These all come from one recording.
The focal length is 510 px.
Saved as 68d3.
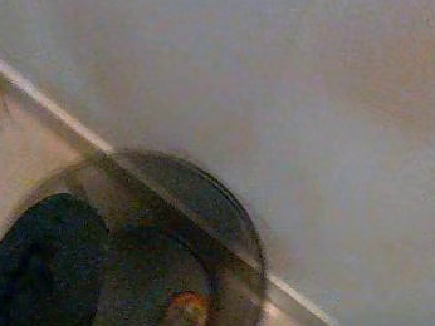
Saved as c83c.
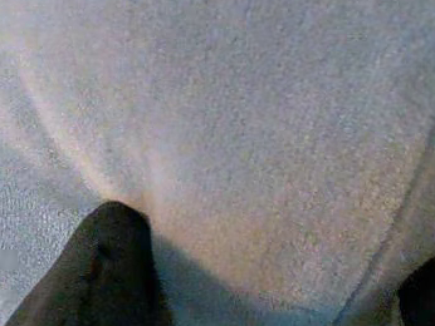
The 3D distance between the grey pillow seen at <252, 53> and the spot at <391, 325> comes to 5 cm.
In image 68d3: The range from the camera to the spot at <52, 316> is 8 cm.
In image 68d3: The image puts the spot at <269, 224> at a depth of 49 cm.
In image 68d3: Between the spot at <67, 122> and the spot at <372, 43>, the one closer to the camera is the spot at <372, 43>.
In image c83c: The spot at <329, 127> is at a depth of 6 cm.
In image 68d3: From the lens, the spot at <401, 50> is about 24 cm away.
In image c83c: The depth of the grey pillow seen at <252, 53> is 7 cm.
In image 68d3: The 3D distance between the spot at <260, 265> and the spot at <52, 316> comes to 50 cm.
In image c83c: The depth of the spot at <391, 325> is 8 cm.
